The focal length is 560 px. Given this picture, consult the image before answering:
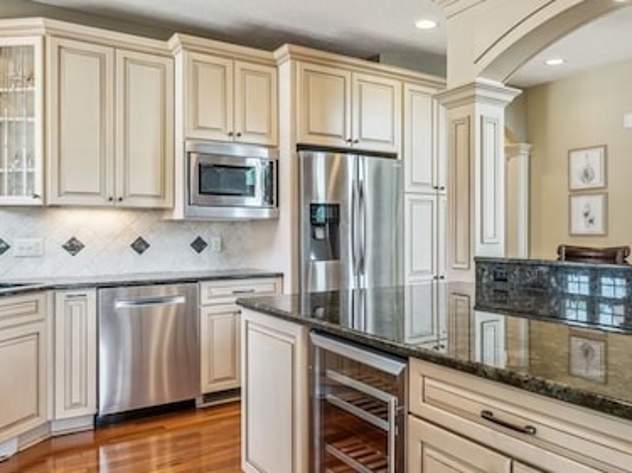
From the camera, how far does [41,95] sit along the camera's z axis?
3.56 meters

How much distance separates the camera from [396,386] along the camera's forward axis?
5.43ft

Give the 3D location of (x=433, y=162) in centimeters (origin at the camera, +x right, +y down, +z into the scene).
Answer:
(99, -62, 455)

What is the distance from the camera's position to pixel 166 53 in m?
3.91

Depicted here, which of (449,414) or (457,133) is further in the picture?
(457,133)

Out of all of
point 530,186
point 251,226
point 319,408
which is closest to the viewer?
point 319,408

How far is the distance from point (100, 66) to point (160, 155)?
2.12ft

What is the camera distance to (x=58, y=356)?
3.49 meters

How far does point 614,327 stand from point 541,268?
0.81m

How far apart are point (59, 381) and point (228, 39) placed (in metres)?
2.63

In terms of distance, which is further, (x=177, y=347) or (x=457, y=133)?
(x=177, y=347)

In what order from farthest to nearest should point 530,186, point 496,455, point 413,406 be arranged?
point 530,186, point 413,406, point 496,455

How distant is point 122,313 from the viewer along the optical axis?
3604mm

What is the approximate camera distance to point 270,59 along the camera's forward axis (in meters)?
4.08

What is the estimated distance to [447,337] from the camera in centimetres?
165

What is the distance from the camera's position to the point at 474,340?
159 centimetres

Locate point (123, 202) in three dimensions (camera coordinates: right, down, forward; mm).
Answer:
(-1210, -221, 3798)

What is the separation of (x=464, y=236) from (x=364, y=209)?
117cm

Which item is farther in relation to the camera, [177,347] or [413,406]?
[177,347]

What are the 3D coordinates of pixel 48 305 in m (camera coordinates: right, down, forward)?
(-1.50, 0.39, 3.45)

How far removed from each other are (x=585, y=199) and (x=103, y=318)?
402cm

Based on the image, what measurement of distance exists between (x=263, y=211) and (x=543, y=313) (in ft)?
7.87

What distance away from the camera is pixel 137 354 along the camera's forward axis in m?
3.66
